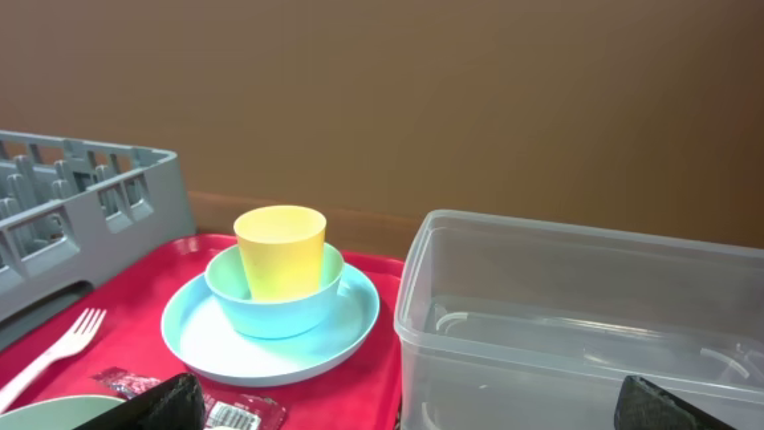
Sliding the white fork near (x=66, y=347) straight sideways in the image until it meets the red wrapper near (x=252, y=413), which direction would it travel: right or left? -> right
Within the frame, could more equal-width items be lined up side by side to the right of the red wrapper near (x=252, y=413) than to its left? -> yes
